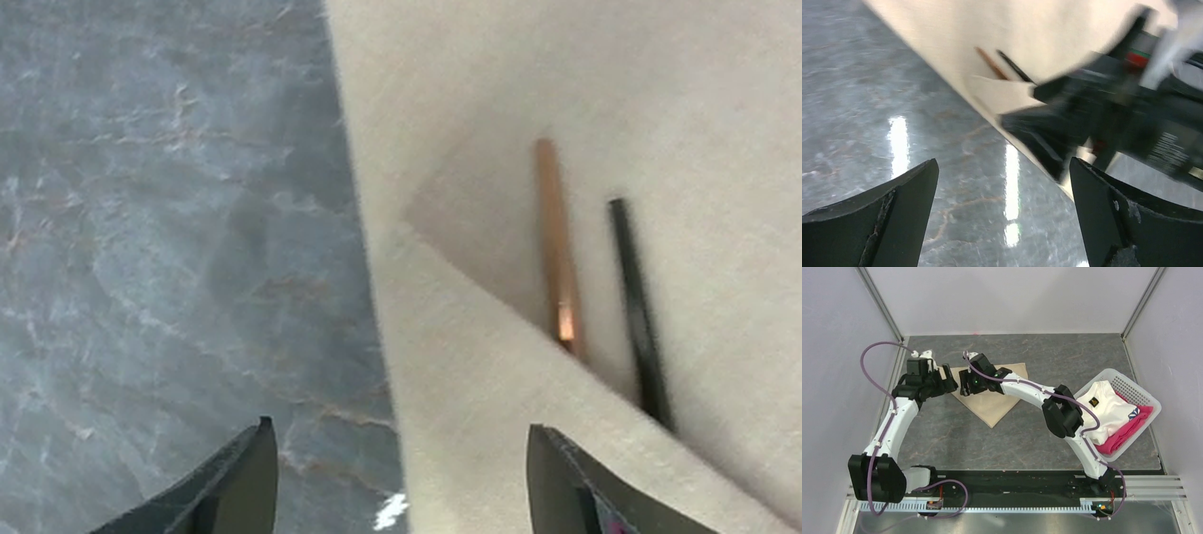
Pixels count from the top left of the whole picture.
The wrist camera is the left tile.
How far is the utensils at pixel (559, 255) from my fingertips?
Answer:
Distance is 7.9 centimetres.
